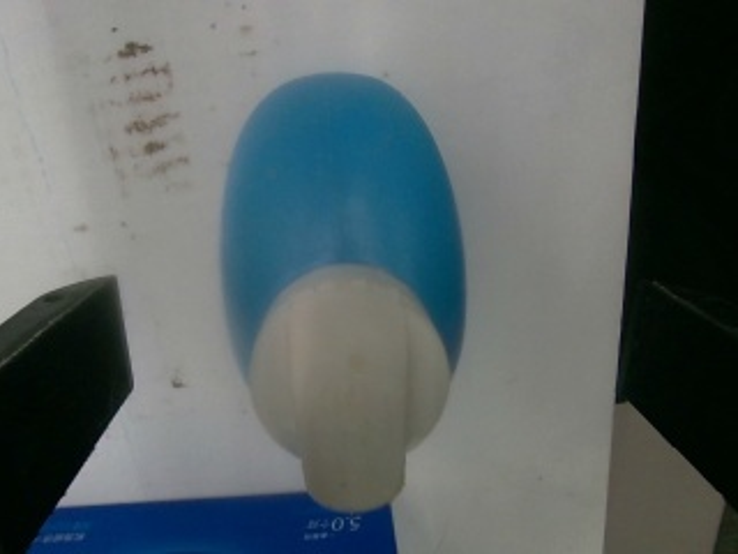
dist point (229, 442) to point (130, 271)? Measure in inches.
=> I get 4.7 in.
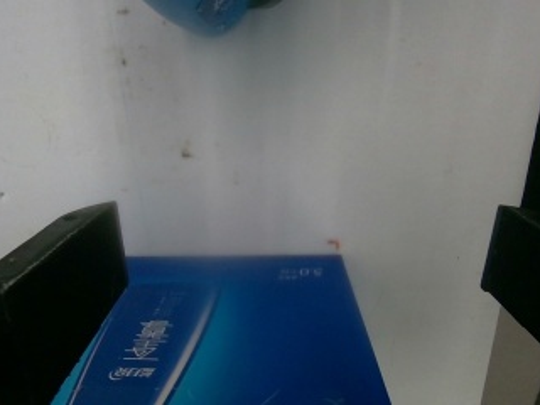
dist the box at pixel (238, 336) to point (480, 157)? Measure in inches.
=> I get 8.5 in.
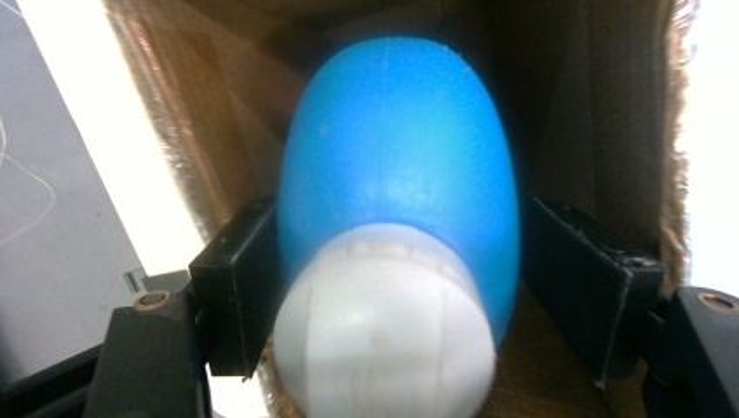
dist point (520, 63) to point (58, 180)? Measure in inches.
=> I get 51.9 in.
